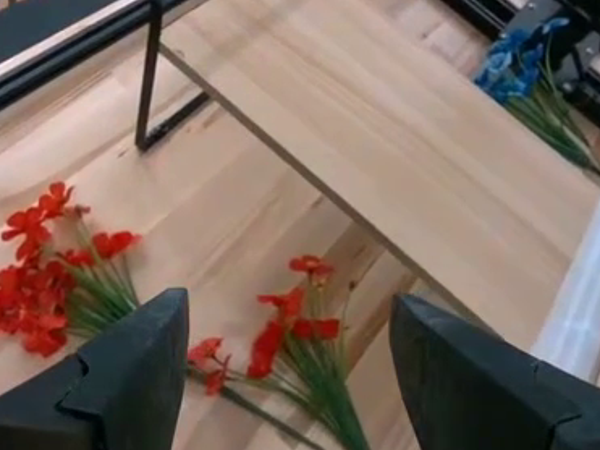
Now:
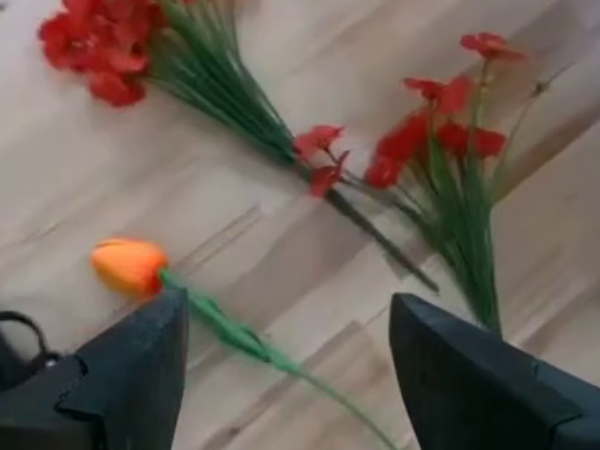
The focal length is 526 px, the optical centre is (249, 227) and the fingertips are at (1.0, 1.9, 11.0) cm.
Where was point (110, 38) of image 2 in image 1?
[36, 303]
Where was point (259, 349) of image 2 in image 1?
out of view
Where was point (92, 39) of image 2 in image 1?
[22, 307]
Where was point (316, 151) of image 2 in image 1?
[206, 360]
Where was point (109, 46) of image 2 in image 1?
[35, 310]
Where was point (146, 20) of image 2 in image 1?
[63, 286]
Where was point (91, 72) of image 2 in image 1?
[22, 332]
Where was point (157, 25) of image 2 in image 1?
[70, 287]
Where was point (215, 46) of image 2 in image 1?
[116, 294]
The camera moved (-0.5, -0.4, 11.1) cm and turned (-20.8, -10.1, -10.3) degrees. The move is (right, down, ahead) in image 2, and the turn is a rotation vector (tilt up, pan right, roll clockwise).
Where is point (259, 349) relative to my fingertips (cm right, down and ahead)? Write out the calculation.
In image 1: out of view, so can't triangulate
Estimated depth ≈ 32.5 cm
Right of the camera = (x - centre x) × depth / focal length = (259 - 249) × 32.5 / 526 = 0.6 cm
Down from the camera = (y - centre y) × depth / focal length = (349 - 227) × 32.5 / 526 = 7.5 cm
Offset = (right, down, depth) - fingertips = (0.6, 7.5, 32.5) - (1.0, 1.9, 11.0) = (-0.4, 5.6, 21.5) cm
Is that point where the fingertips would close? no
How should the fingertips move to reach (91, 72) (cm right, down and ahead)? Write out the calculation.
In image 1: (22, 332)
Lens distortion: small
With the camera's turn undone = (22, 332) rotated by (20.8, 10.1, 10.3) degrees = (127, 107)
Parallax in x = 127 - 91 = 36 px
Pixels from centre = 127 - 249 = -122 px
Depth = (focal length × move right - pixels from centre × move ahead) / parallax = (526 × (-0.5) - (-122) × 11.1) / 36 = (-263 - (-1354.2)) / 36 = 1091.2 / 36 = 30.3 cm
Right of the camera = (x - centre x) × depth / focal length = (91 - 249) × 30.3 / 526 = -9.1 cm
Down from the camera = (y - centre y) × depth / focal length = (72 - 227) × 30.3 / 526 = -8.9 cm
Offset = (right, down, depth) - fingertips = (-9.1, -8.9, 30.3) - (1.0, 1.9, 11.0) = (-10.1, -10.8, 19.3) cm
Is that point where the fingertips would close? no
